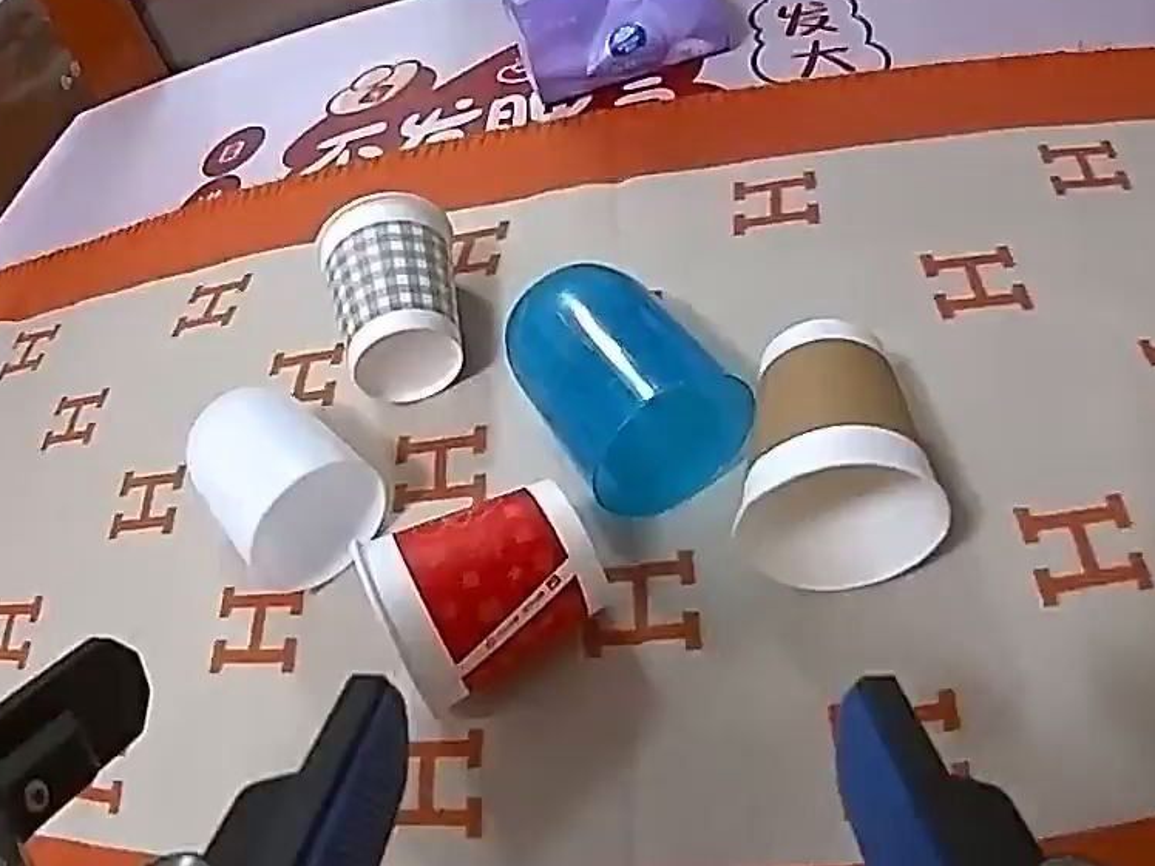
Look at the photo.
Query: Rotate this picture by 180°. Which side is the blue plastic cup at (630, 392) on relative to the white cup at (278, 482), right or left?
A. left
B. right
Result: A
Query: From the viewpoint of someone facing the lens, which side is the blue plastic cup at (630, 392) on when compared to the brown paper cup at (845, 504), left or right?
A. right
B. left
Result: A
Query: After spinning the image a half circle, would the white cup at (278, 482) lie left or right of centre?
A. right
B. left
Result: A
